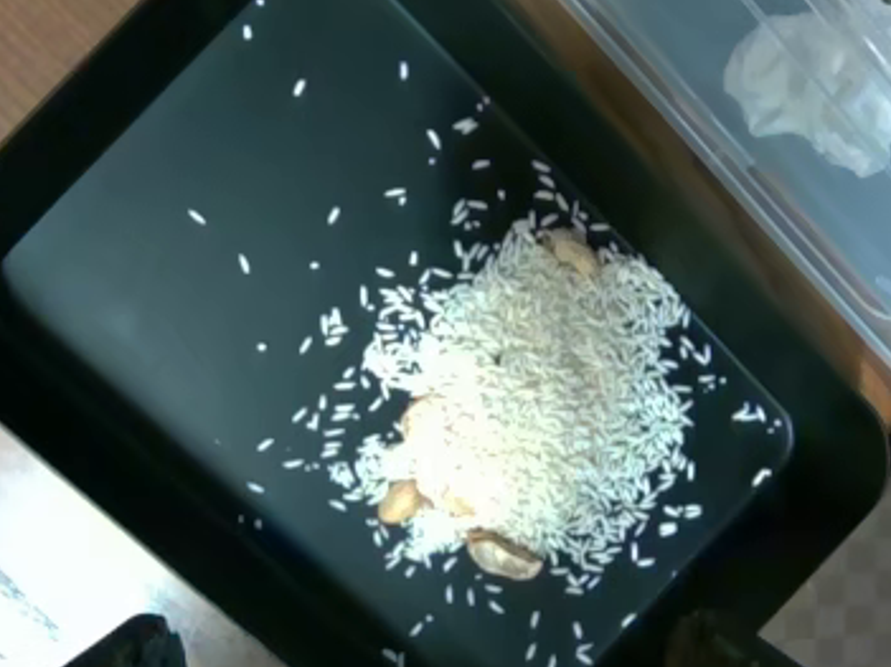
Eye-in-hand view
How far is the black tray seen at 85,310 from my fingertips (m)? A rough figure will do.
around 0.21 m
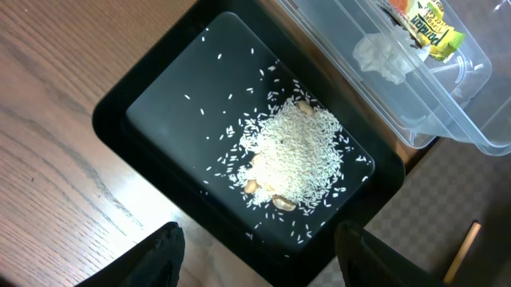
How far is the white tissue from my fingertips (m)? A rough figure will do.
around 0.21 m
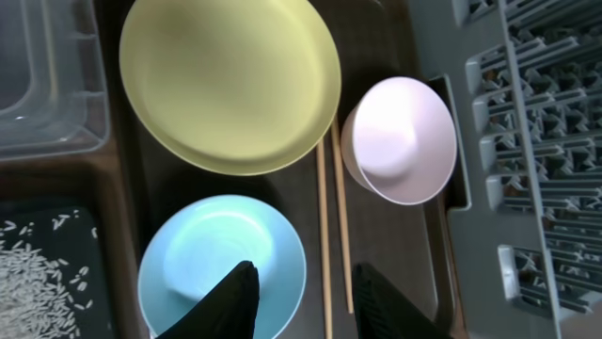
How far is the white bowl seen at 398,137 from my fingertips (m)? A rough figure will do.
around 0.27 m
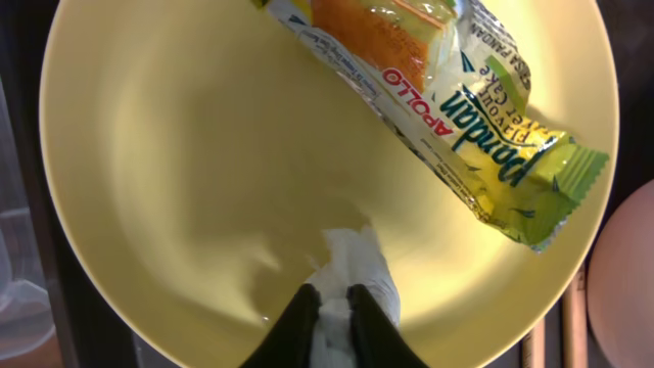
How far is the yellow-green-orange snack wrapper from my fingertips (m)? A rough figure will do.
around 0.07 m
